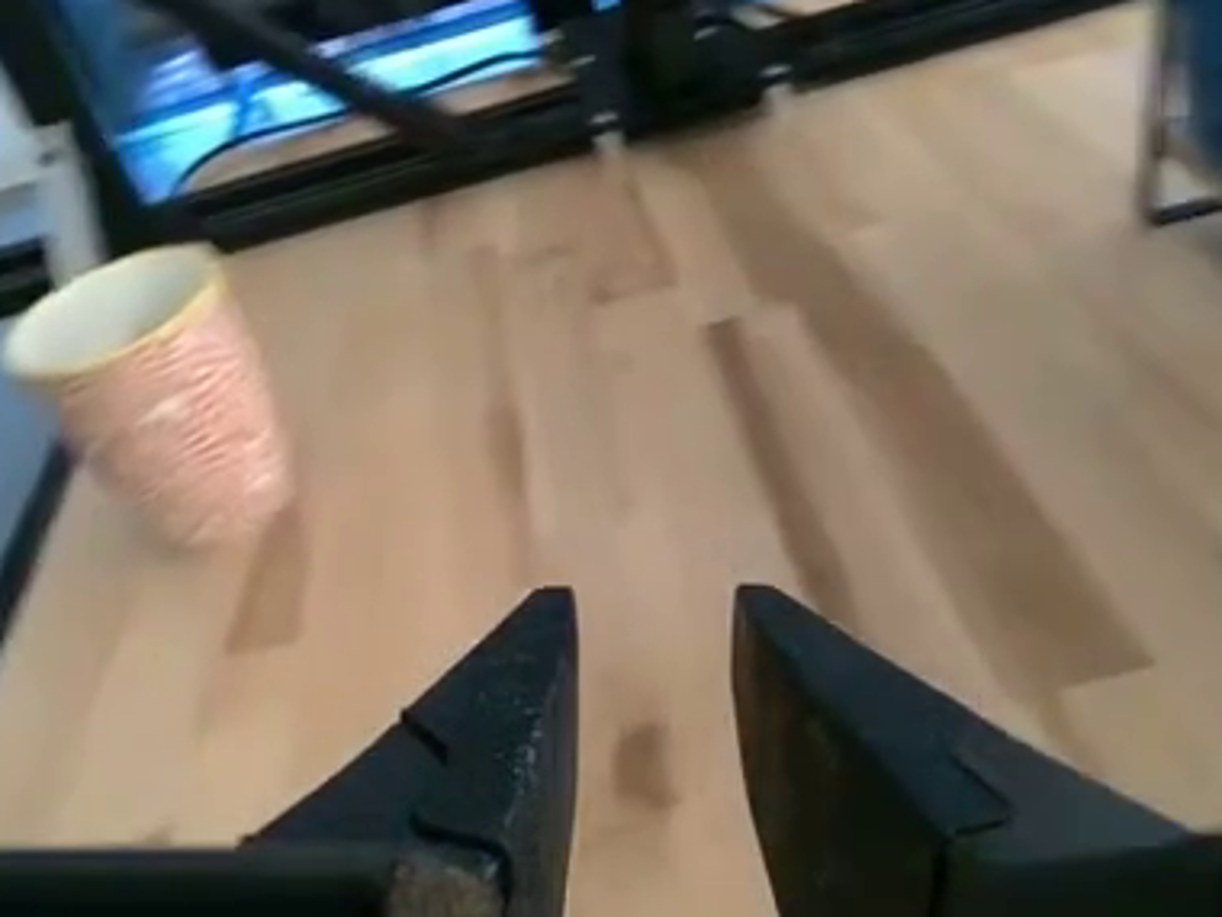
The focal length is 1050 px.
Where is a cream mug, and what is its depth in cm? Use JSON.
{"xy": [159, 381], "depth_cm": 38.7}
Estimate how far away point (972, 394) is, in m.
0.407
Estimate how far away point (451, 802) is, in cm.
6.2
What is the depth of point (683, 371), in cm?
46.2
